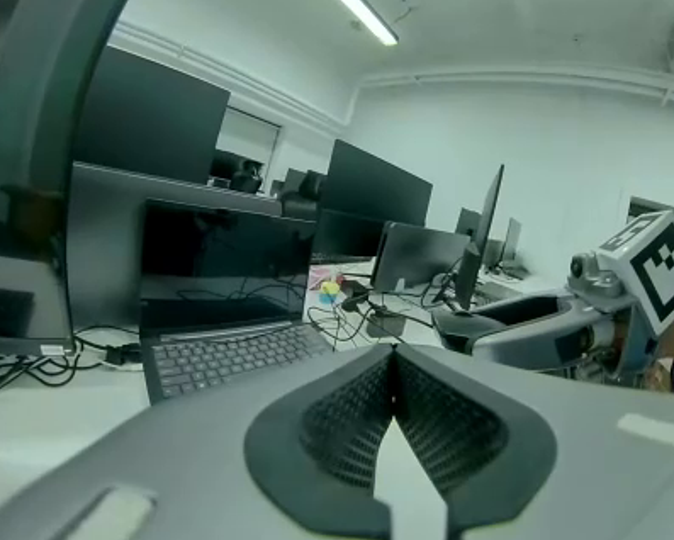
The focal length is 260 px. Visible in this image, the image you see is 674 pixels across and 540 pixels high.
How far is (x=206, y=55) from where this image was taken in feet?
6.475

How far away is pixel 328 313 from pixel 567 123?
297.1 centimetres

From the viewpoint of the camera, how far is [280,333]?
0.502 m

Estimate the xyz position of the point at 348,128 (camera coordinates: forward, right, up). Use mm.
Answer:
(3536, 122, 2151)

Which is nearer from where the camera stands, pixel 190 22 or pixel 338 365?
pixel 338 365

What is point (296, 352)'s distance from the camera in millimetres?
459

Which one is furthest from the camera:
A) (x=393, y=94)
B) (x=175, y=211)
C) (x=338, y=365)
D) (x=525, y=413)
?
(x=393, y=94)

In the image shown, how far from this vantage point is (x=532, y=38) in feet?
5.028

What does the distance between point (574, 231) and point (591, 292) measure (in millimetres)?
2631

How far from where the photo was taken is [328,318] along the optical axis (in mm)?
610

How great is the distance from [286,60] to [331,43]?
80.8 centimetres

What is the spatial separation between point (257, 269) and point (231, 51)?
10.189 ft

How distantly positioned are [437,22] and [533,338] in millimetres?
3479

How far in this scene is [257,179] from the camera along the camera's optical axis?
258.3 cm

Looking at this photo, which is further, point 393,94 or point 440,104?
point 393,94

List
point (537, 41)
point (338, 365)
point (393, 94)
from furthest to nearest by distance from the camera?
1. point (393, 94)
2. point (537, 41)
3. point (338, 365)

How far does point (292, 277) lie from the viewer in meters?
0.529

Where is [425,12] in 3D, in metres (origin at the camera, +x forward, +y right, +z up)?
(1.851, 0.852, 2.833)

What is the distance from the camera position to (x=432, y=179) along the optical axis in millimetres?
2749

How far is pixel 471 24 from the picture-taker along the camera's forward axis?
5.788ft

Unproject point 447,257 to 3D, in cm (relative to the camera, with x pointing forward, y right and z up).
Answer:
(106.5, 48.6, 4.7)

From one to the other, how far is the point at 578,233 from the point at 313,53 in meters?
3.845

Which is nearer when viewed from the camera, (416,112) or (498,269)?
(498,269)
